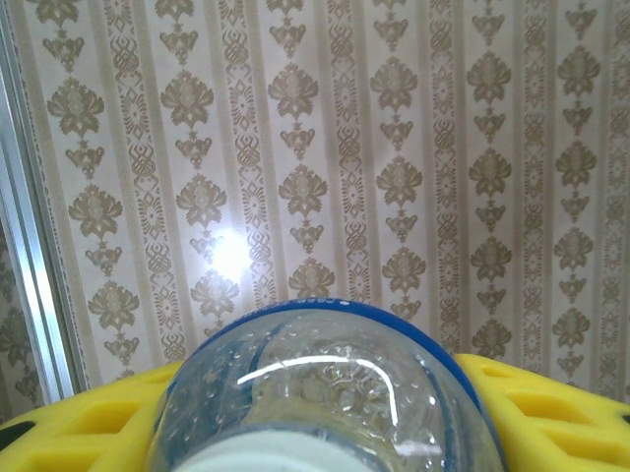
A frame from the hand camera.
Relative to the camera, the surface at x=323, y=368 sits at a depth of 6.8 centimetres.
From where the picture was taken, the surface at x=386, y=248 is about 57.3 centimetres away.
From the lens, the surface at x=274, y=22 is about 50.1 centimetres away.
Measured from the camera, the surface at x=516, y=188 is 58.1 centimetres away.
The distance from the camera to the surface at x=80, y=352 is 54.1 centimetres.
